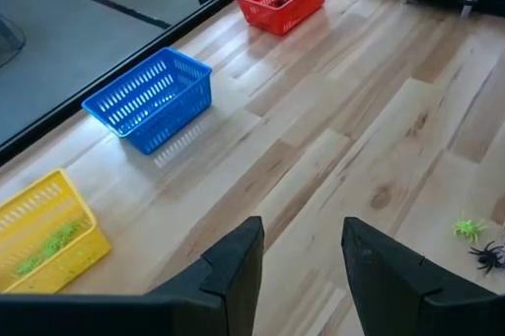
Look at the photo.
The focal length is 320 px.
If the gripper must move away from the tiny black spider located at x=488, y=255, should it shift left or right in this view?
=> left
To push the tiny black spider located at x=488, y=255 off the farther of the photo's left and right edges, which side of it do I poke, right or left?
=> right
